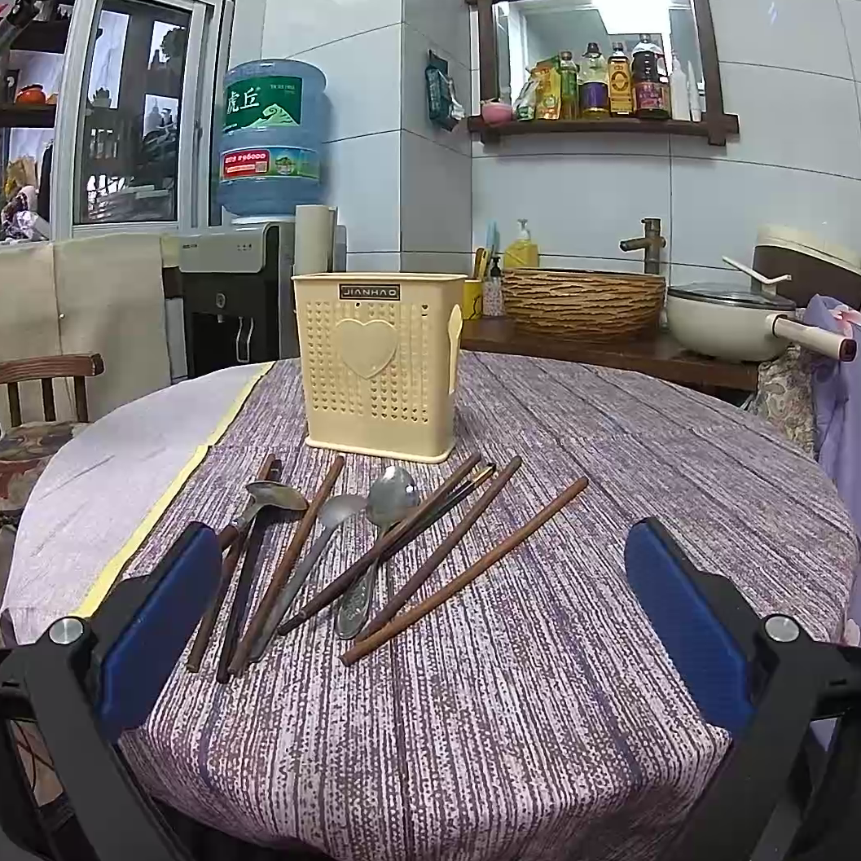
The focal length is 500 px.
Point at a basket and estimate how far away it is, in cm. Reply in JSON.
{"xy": [380, 336], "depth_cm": 40.6}
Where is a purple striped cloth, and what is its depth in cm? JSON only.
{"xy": [521, 752], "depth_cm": 14.8}
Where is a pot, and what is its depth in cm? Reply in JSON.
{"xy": [725, 322], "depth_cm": 77.9}
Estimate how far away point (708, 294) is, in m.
0.827
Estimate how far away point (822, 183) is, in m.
0.932
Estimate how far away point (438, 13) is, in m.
1.145
